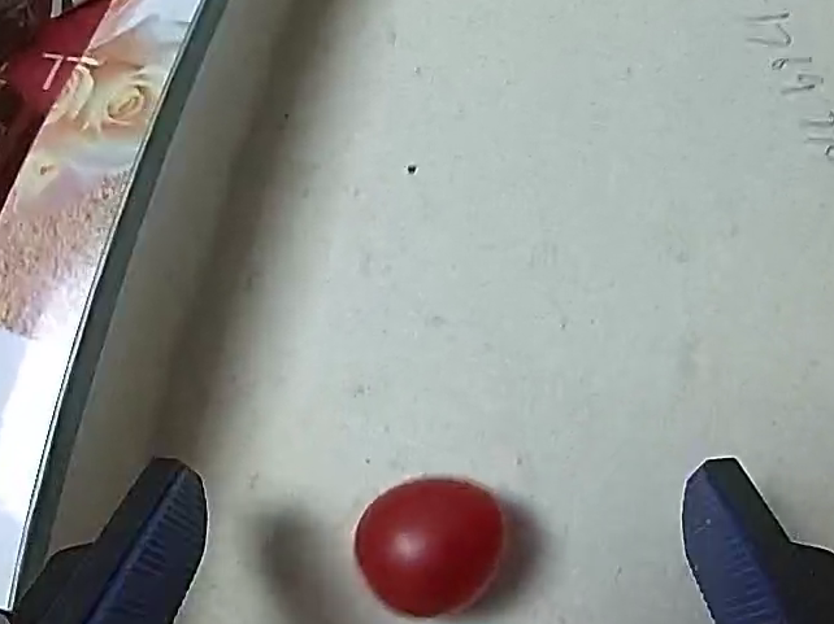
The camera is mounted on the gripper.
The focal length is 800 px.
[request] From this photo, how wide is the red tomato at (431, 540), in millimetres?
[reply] Approximately 23 millimetres.
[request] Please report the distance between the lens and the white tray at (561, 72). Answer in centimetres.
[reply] Approximately 16.5 centimetres.
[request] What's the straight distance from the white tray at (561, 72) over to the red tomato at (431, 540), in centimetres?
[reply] Approximately 9.9 centimetres.
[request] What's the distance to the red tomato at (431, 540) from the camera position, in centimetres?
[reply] Approximately 11.5 centimetres.
